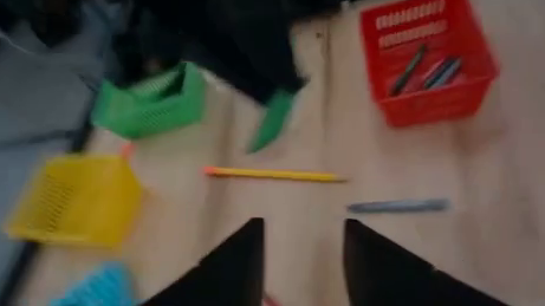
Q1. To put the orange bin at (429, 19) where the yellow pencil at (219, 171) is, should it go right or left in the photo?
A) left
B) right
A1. A

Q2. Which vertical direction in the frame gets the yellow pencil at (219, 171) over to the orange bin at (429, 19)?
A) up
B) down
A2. A

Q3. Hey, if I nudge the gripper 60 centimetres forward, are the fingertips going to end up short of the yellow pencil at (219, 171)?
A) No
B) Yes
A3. A

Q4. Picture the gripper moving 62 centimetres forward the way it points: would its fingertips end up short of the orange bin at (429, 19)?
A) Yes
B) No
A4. B

